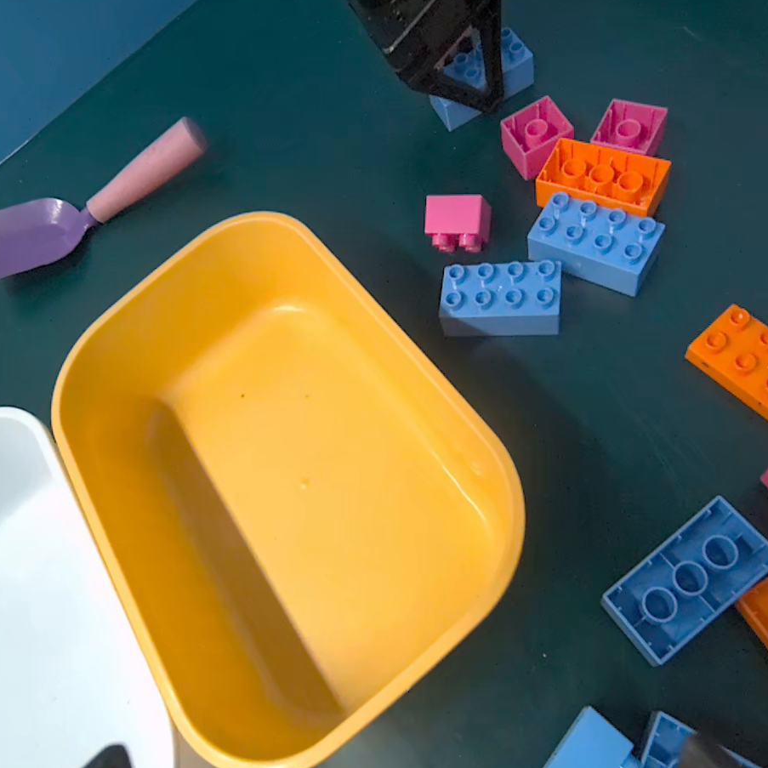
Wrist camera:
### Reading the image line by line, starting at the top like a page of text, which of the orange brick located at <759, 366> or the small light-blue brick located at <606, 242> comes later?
The orange brick

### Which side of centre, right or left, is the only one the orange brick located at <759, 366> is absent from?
Left

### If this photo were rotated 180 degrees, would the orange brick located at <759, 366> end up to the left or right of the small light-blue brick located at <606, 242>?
Left

